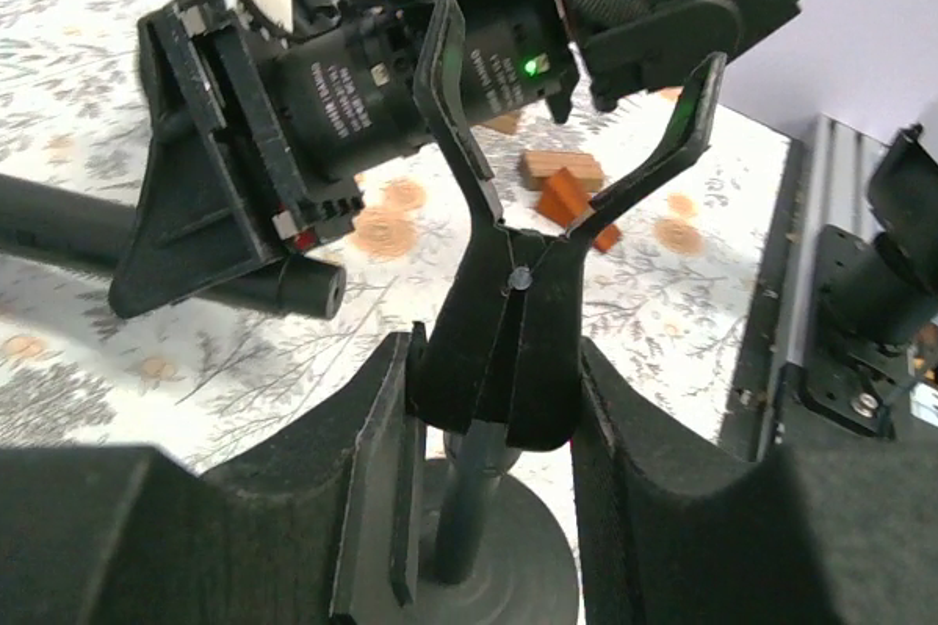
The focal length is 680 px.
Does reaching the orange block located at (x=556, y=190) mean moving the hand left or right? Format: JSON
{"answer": "right"}
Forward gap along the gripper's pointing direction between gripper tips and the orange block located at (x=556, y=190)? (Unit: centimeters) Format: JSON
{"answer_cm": 25.4}
